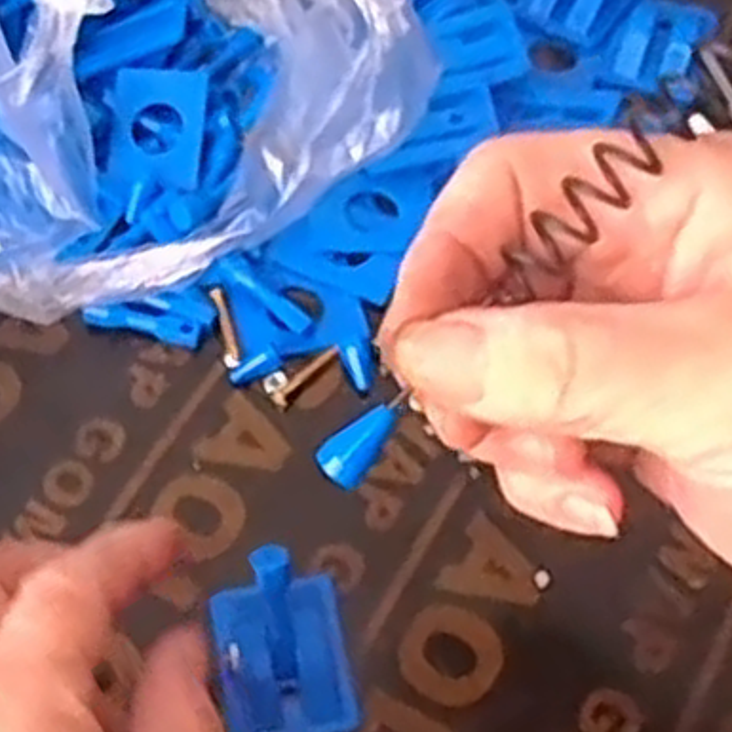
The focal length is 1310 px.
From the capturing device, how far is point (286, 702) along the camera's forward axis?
0.34 m

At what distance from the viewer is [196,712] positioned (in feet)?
0.92

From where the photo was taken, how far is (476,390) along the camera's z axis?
0.24 m

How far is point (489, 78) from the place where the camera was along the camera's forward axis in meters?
0.45

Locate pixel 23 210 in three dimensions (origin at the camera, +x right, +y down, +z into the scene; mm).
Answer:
(-111, -50, 415)

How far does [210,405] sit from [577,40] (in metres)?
0.19

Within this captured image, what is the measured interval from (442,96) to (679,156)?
0.21 meters

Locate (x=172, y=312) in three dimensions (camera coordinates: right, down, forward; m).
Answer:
(-0.061, -0.017, 0.409)

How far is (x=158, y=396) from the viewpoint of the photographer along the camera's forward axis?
0.40 meters

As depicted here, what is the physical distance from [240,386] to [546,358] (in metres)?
0.18

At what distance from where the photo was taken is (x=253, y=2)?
469mm

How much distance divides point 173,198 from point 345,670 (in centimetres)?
16.5

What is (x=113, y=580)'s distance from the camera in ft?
0.93

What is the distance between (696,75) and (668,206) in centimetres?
23.5

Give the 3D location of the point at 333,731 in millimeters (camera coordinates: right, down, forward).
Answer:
(-9, 95, 342)

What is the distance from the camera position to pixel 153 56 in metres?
0.44

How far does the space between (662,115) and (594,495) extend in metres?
0.23

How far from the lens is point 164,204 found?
1.394 feet
